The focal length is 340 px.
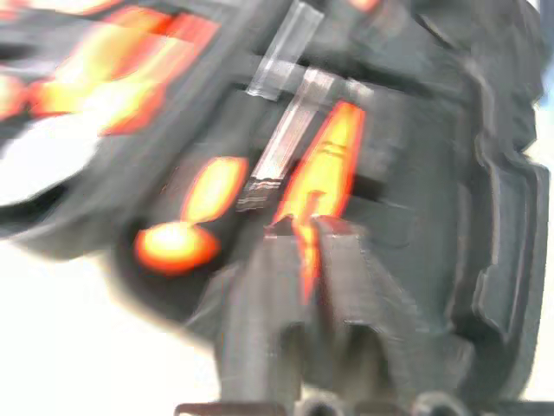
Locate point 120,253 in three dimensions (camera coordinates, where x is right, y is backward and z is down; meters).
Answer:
(-0.052, -0.114, 0.014)

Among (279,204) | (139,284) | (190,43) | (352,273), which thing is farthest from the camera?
(190,43)

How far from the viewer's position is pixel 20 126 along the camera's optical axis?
0.473 feet

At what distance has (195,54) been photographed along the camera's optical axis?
0.538 ft

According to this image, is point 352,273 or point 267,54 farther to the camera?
point 267,54

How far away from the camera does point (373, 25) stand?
18.3cm

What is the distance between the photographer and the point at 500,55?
170mm

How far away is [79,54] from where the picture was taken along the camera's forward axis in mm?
164

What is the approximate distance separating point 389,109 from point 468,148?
0.131ft

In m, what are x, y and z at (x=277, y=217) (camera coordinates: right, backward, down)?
(0.000, -0.128, 0.003)

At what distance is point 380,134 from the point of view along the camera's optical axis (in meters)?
0.141

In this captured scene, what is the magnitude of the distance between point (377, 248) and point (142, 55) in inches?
5.93

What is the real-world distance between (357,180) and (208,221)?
0.205ft

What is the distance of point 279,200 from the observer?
13.4cm

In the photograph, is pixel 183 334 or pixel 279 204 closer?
pixel 183 334

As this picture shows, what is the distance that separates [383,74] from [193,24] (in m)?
0.104

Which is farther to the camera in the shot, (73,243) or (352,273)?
(73,243)

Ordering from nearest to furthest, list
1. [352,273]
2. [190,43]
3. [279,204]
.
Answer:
1. [352,273]
2. [279,204]
3. [190,43]

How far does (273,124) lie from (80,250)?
0.295ft

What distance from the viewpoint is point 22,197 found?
12.5 cm

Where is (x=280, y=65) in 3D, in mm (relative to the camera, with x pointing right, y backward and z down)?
(2, -168, -71)

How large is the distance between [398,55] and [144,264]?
0.154 m

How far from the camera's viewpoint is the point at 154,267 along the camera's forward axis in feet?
0.375
